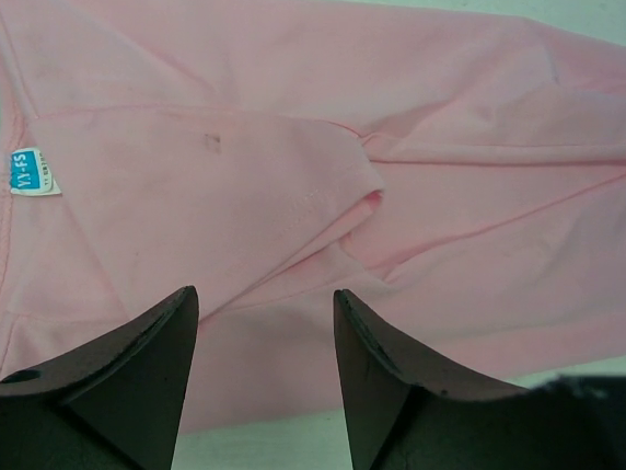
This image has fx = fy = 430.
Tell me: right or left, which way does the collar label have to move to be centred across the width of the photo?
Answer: Right
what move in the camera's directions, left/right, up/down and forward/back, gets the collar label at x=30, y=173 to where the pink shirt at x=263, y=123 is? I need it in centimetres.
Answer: Right 12.3 cm, up 3.4 cm, forward 2.8 cm
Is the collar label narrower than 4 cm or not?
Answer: Yes
